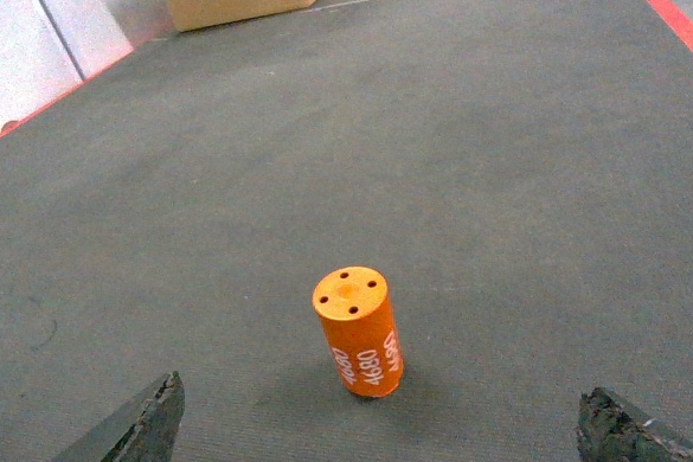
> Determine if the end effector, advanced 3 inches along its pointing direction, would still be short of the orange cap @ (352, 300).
Yep.
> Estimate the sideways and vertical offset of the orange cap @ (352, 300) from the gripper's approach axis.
0.2 inches to the right, 3.1 inches down.
